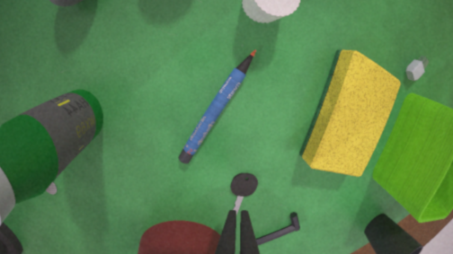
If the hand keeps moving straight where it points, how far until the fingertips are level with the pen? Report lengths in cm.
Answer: Approx. 2.7 centimetres
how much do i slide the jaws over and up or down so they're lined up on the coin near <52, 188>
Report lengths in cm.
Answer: 19.6 centimetres left; 0.9 centimetres up
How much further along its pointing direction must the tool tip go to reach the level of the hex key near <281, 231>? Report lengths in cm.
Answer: Approx. 4.8 centimetres
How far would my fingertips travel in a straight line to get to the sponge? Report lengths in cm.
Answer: Approx. 11.9 centimetres
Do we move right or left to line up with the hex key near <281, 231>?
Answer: Right
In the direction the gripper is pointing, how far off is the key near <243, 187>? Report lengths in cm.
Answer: Approx. 4.0 centimetres
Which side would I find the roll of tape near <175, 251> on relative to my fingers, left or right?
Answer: Left
